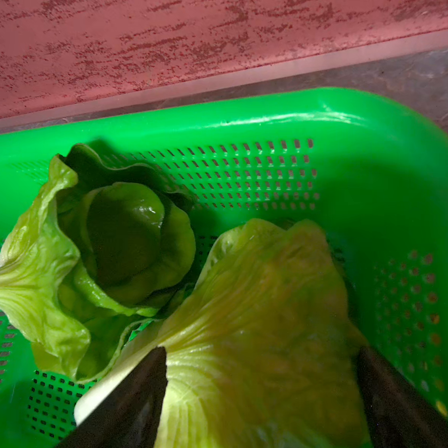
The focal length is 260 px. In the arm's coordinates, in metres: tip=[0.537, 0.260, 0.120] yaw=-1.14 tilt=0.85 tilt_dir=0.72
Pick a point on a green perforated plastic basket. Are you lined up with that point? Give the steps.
Green perforated plastic basket: pixel (391, 172)
Going straight down, the gripper lands at: (266, 361)
Gap right in the picture ≈ 0.057 m
Gap up in the picture ≈ 0.075 m
Picture right, in the arm's axes = (cos(yaw), sin(yaw)) = (cos(-1.14), sin(-1.14)) = (0.418, -0.909)
Picture up, in the arm's axes = (-sin(yaw), cos(yaw)) = (0.909, 0.418)
Move = gap right × picture right + gap up × picture up = 0.057 × (0.418, -0.909) + 0.075 × (0.909, 0.418) = (0.092, -0.020) m
Goal = tip + move = (0.537, 0.260) + (0.092, -0.020) = (0.629, 0.240) m
Distance to move = √(0.092² + (-0.020)²) = 0.094 m
Lined up (within 0.02 m)? 0.094 ≥ 0.02, so no
